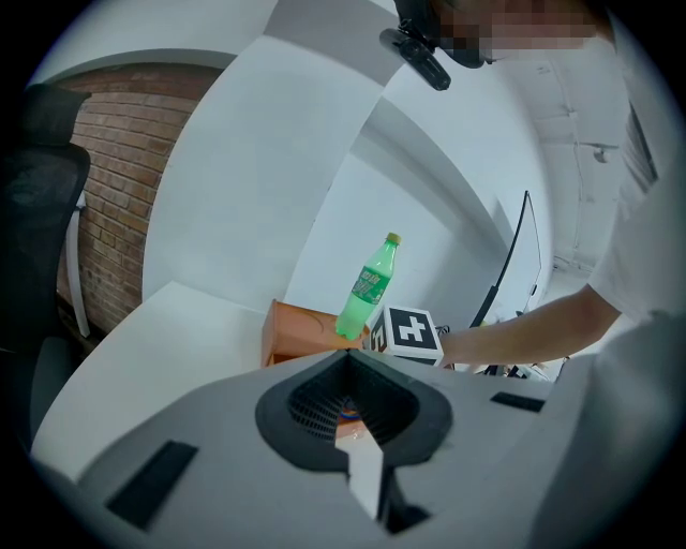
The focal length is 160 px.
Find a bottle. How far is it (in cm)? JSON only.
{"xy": [369, 291], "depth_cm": 30.5}
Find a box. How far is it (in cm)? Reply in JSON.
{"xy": [296, 338], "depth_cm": 26.2}
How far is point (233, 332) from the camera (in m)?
0.279
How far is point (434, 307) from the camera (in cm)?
94.4
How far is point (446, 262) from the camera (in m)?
0.849
